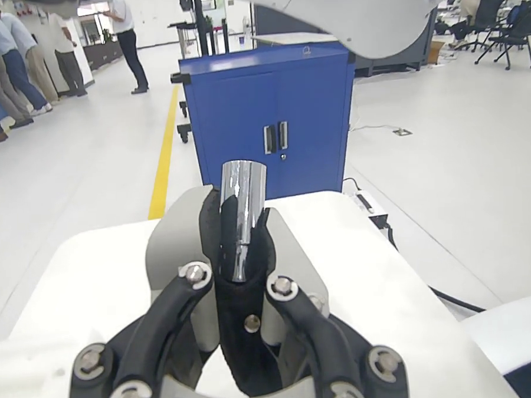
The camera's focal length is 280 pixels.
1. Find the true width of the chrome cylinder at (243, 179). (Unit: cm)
1.4 cm
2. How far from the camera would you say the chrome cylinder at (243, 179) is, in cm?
About 11.7 cm from the camera.
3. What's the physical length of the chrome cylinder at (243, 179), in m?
It measures roughly 0.051 m.
